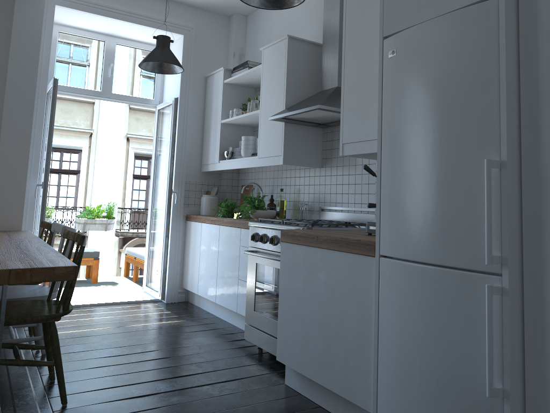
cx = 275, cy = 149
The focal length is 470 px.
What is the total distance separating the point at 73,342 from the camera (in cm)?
332

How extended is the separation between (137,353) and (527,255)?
2.55 meters

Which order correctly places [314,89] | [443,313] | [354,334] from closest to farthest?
[443,313]
[354,334]
[314,89]

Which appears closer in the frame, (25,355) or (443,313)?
(443,313)

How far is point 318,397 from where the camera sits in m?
2.46

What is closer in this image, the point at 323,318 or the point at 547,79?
the point at 547,79

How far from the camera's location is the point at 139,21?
15.6 feet

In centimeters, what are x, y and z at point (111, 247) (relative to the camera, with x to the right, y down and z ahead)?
(-427, 255, 1239)

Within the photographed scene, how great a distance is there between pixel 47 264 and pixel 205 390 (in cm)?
113

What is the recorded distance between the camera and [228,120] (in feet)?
15.0

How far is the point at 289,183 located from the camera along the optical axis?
4249 mm

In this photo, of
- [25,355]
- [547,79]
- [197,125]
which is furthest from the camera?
[197,125]

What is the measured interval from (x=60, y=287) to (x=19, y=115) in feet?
6.47

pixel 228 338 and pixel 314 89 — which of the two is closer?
pixel 228 338

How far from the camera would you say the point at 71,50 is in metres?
27.0

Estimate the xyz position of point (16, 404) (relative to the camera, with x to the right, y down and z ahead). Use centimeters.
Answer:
(-125, 123, 229)

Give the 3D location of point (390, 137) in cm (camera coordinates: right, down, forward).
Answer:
(51, -5, 209)

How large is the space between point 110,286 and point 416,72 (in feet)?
15.3

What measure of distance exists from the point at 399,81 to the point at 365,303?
1.00m

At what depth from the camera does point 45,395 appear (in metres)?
2.42

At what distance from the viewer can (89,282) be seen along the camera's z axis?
224 inches

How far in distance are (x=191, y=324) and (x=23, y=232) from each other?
5.06ft

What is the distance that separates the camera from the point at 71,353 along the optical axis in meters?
3.09
